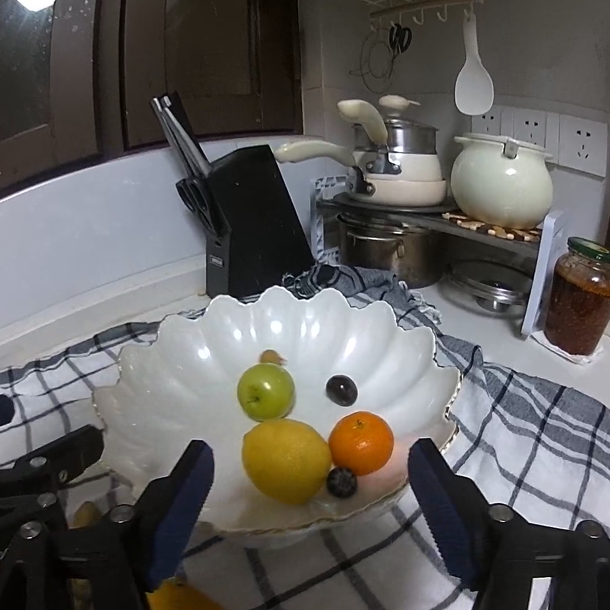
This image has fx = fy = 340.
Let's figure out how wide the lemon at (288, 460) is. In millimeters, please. Approx. 58 millimeters.
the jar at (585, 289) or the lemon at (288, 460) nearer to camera The lemon.
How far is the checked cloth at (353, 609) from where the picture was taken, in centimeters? Approx. 16.3 centimeters.
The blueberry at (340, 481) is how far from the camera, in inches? Approx. 8.6 inches.
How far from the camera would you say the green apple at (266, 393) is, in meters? Approx. 0.273 meters.
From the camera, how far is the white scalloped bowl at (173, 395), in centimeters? Approx. 30.8 centimeters.
